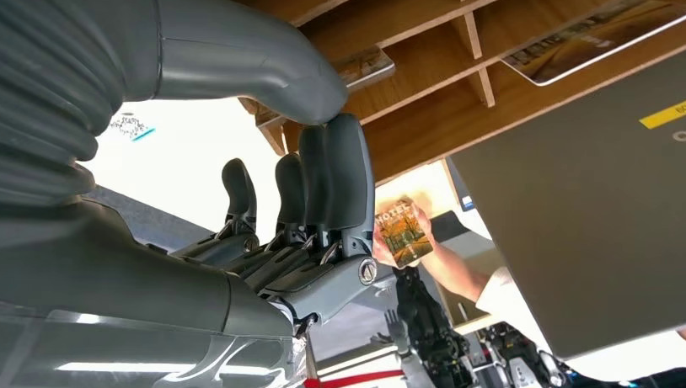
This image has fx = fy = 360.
Looking through the camera, the surface at (516, 347) is about 3849 millimetres away.
The distance from the surface at (516, 347) to the surface at (520, 102) is 4419 millimetres.
The camera is separated from the surface at (683, 281) by 215 millimetres.
The surface at (414, 180) and the surface at (520, 102) differ in depth, and the closer of them is the surface at (520, 102).
From where the picture was taken, the surface at (507, 289) is about 704 millimetres away.
